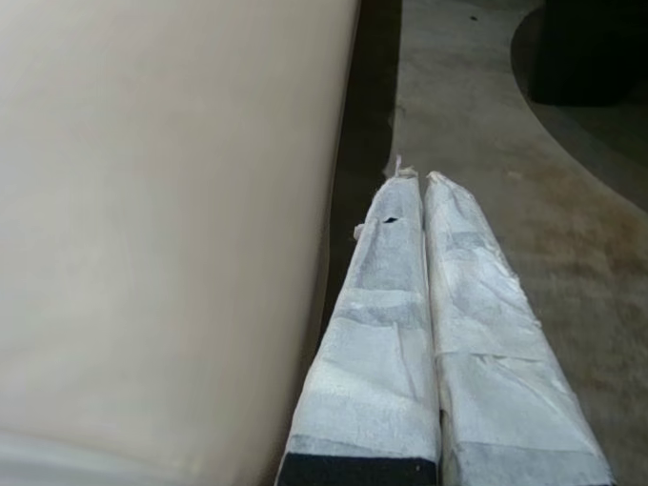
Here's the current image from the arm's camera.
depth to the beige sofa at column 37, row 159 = 44.3 centimeters
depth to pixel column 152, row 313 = 37.9 centimeters
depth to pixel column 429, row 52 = 143.2 centimeters
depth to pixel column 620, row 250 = 105.7 centimeters
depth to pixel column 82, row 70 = 51.1 centimeters
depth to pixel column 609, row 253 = 105.1 centimeters
